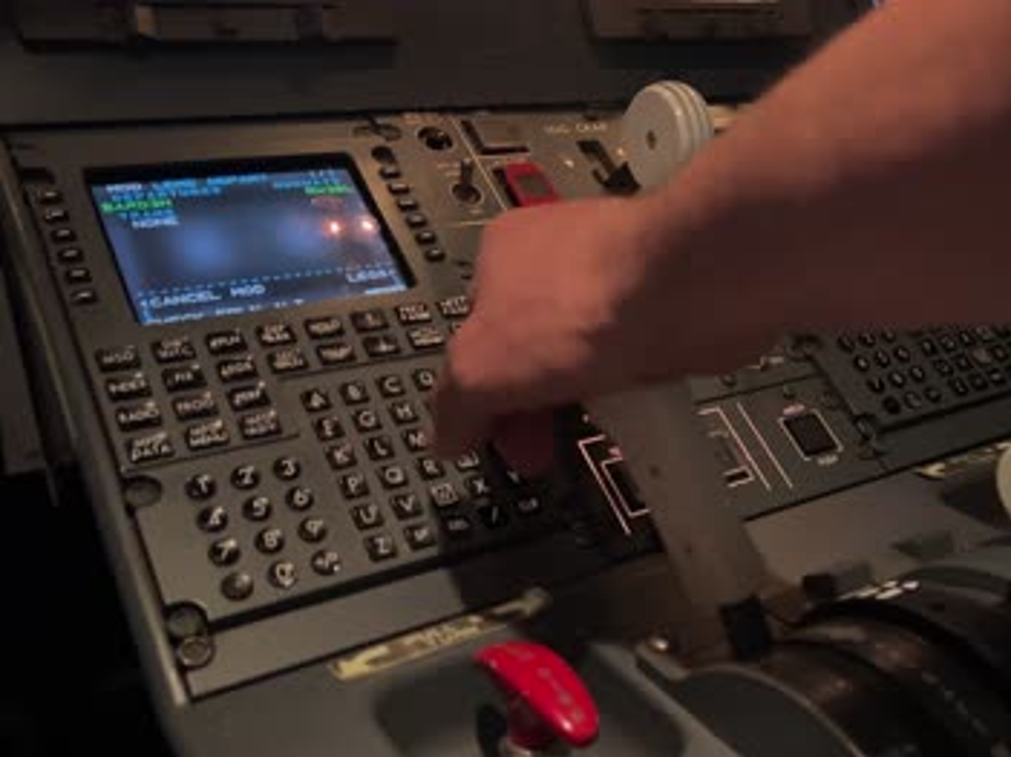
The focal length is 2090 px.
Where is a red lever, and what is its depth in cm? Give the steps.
Location: (542, 695)
Edges: (493, 646), (589, 744)
Size in pixels = sqrt((589 - 493)**2 + (744 - 646)**2) = 137 px
Actual size ~ 3.9 cm
Distance = focal length * actual size / size in pixels = 2090 * 3.9 / 137 = 59.5 cm
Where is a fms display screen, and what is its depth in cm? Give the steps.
Location: (243, 240)
Edges: (108, 237), (387, 243)
Size in pixels = sqrt((387 - 108)**2 + (243 - 237)**2) = 279 px
Actual size ~ 9.6 cm
Distance = focal length * actual size / size in pixels = 2090 * 9.6 / 279 = 71.9 cm
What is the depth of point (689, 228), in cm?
58.1
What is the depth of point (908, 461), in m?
0.784
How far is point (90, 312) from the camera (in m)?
0.669
